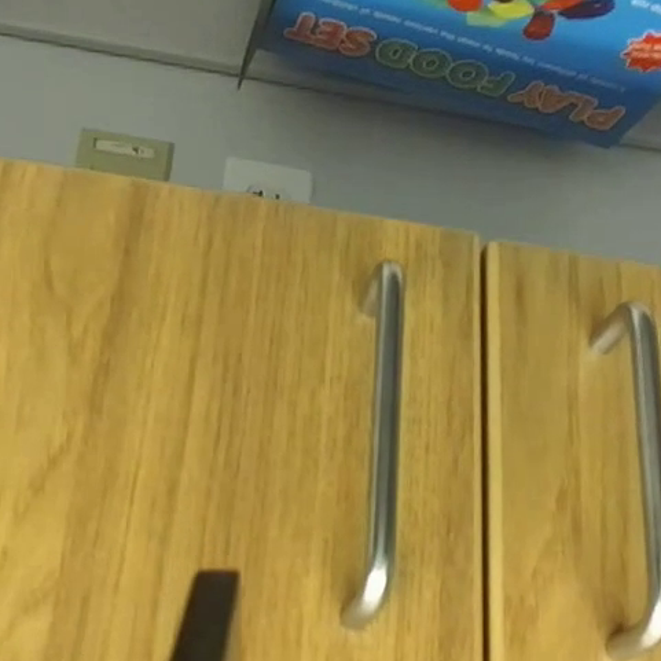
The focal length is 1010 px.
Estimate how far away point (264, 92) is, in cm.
79.6
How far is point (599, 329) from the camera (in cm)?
32.1
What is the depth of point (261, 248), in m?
0.320
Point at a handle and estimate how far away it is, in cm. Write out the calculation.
Location: (384, 304)
Opposite edges: (366, 624), (394, 261)
Span in the image = √((394 − 366)² + (624 − 261)²) = 364 px
Actual span ≈ 10.4 cm
Depth = focal length × actual span ÷ span in the image = 1010 × 10.4 ÷ 364 = 28.9 cm
